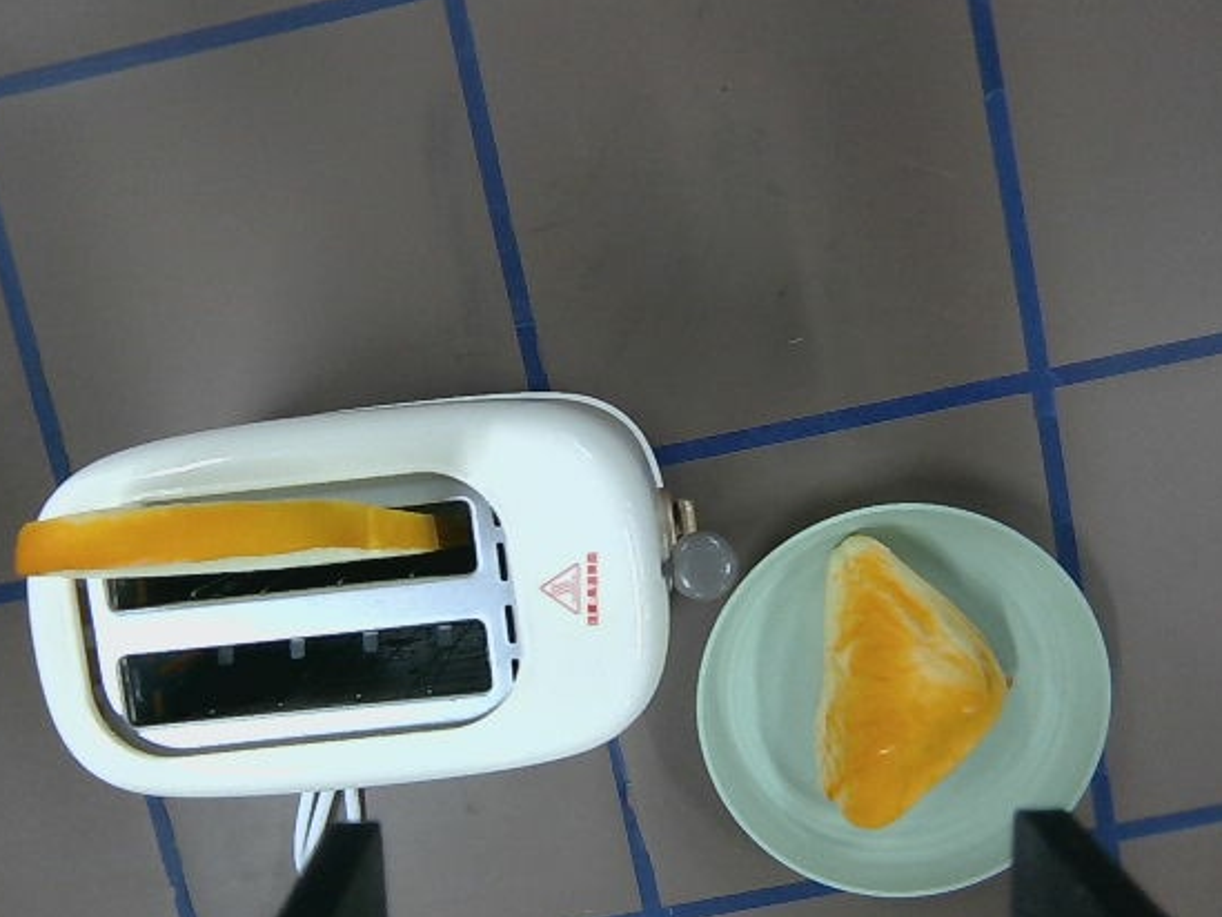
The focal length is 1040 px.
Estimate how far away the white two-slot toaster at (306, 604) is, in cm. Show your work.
Actual size: about 22.3 cm
Endpoints: (34, 637), (666, 561)
Size in pixels = sqrt((666 - 34)^2 + (637 - 561)^2) = 637 px
Distance = focal length * actual size / size in pixels = 1040 * 22.3 / 637 = 36.4 cm
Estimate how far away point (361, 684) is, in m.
0.38
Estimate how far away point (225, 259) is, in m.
0.50
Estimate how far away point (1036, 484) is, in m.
0.51
